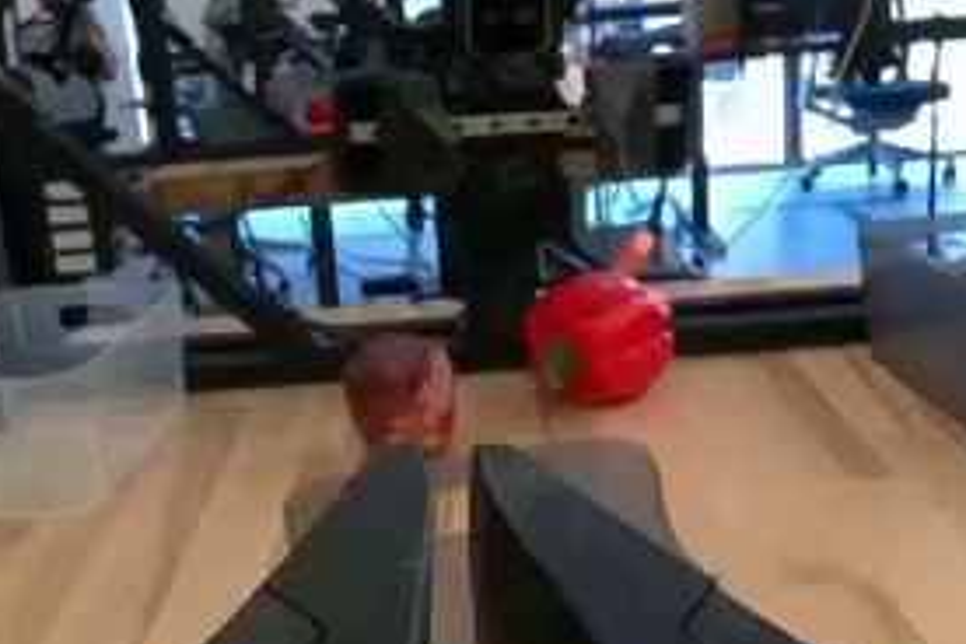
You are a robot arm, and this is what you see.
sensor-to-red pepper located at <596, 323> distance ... 26.6 in.
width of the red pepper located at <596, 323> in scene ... 3.6 in.
